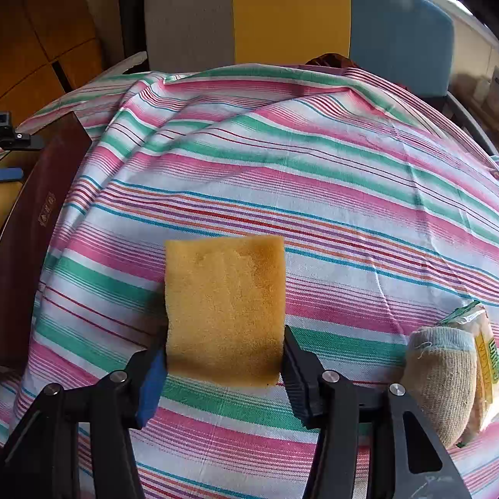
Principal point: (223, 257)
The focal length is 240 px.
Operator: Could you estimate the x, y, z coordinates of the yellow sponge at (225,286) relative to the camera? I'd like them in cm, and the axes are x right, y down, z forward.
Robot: (0.1, 0.8, 10.3)
